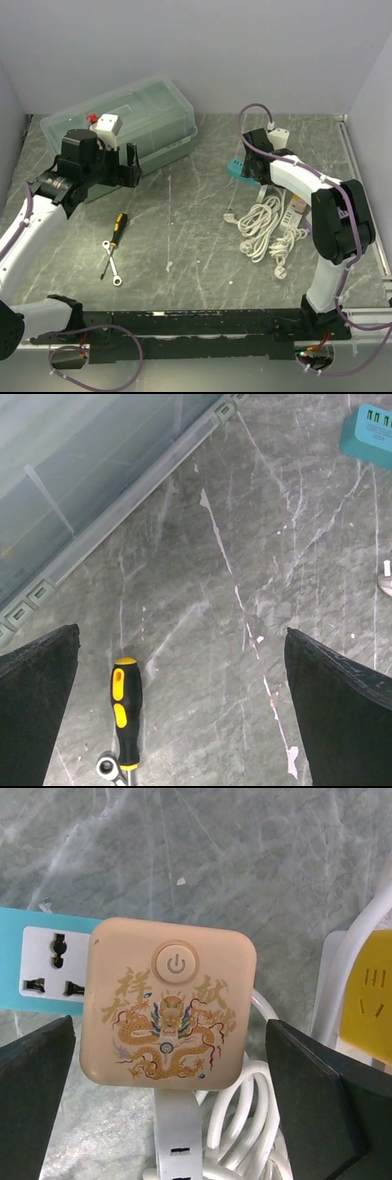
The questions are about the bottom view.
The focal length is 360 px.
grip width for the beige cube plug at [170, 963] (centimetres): 5.4
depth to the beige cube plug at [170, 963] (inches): 4.5
